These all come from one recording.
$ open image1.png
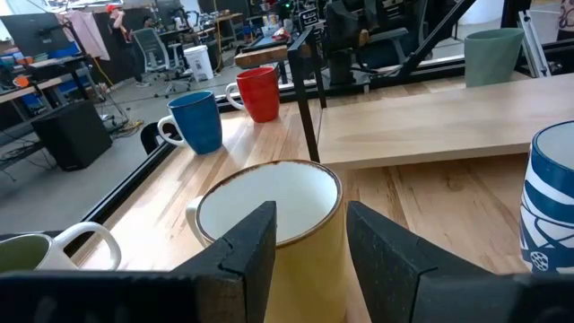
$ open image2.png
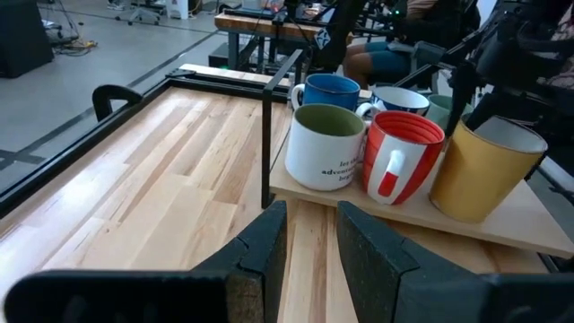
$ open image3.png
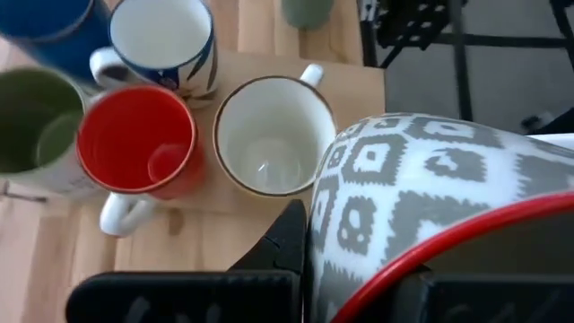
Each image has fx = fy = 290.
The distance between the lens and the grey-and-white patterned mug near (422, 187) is 0.061 meters.
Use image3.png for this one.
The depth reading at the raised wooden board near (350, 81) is 0.366 meters.
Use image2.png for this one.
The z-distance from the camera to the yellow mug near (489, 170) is 0.336 meters.
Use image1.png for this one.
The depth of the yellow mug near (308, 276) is 0.167 meters.
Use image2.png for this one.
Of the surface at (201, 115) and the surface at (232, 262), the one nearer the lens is the surface at (232, 262).
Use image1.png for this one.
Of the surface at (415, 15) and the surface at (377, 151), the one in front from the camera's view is the surface at (377, 151).
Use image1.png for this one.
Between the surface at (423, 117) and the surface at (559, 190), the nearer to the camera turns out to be the surface at (559, 190).
